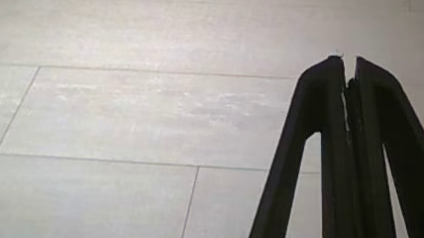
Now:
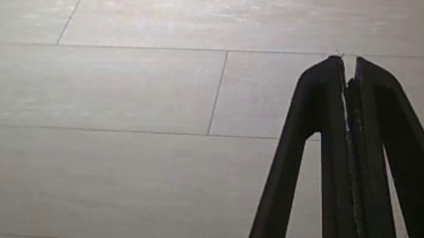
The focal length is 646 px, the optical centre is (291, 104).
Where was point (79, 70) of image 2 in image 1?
[20, 190]
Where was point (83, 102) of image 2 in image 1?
[22, 236]
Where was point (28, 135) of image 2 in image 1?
out of view
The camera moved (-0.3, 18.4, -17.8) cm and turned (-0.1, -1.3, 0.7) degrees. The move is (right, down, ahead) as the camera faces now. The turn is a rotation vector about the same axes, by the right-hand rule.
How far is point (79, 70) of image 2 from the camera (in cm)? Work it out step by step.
In image 1: (20, 190)
Lens distortion: small
With the camera's turn undone = (20, 190) rotated by (0.1, 1.3, -0.7) degrees = (38, 191)
Disparity in y = 191 − 70 = 121 px
Pixels from centre = 191 − 104 = 87 px
Depth = (focal length × move down − pixels from centre × move ahead) / disparity = (646 × 18.4 − 87 × (-17.8)) / 121 = (11886.4 − (-1548.6)) / 121 = 13435 / 121 = 111.0 cm
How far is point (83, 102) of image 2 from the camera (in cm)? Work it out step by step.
In image 1: (22, 236)
Lens distortion: small
With the camera's turn undone = (22, 236) rotated by (0.1, 1.3, -0.7) degrees = (41, 237)
Disparity in y = 237 − 102 = 135 px
Pixels from centre = 237 − 104 = 133 px
Depth = (focal length × move down − pixels from centre × move ahead) / disparity = (646 × 18.4 − 133 × (-17.8)) / 135 = (11886.4 − (-2367.4)) / 135 = 14253.8 / 135 = 105.6 cm
